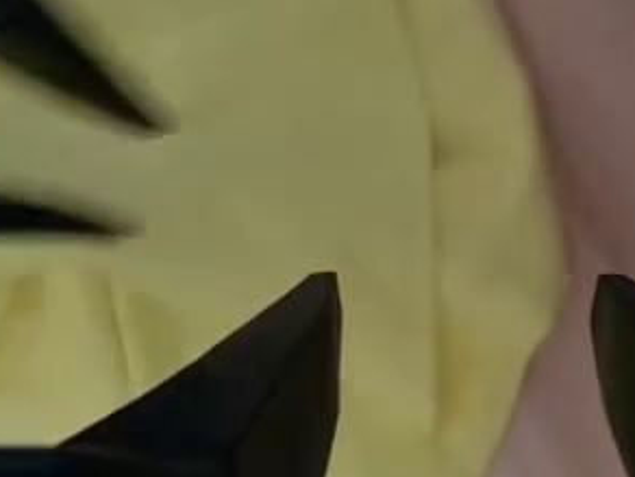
Work out whether the point at (551,62) or the point at (233,467) is the more distant one.
a) the point at (233,467) b) the point at (551,62)

b)

In terms of distance to the camera, which is greater: the point at (570,96) or the point at (46,25)?
a) the point at (570,96) b) the point at (46,25)

a)

For this image, is the camera closer to the point at (216,319) or not, when compared with the point at (503,149)?
a) No b) Yes

a)

The point at (525,218) — depth?
a) 0.45 m b) 0.23 m

b)

From the point at (525,218), how far is the point at (551,62)?
a) 0.02 m b) 0.05 m c) 0.01 m

b)

